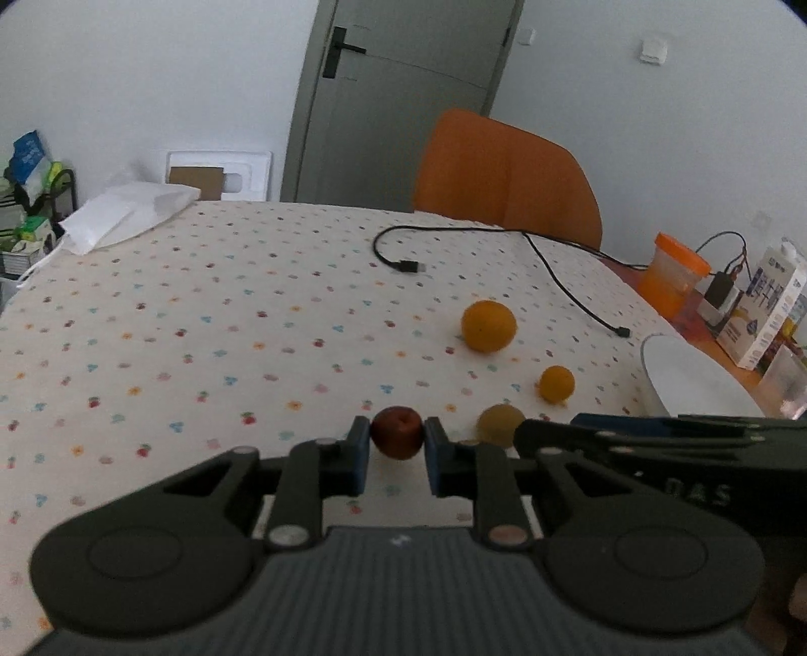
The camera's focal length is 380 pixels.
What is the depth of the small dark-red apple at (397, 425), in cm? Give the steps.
True span ≈ 2.2 cm
Edge pixels: (397, 405), (397, 459)
Span in pixels = 459 − 405 = 54 px
Depth = focal length × true span ÷ span in pixels = 380 × 2.2 ÷ 54 = 15.5 cm
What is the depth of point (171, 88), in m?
1.04
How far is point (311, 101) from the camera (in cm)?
129.0
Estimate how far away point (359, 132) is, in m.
1.44
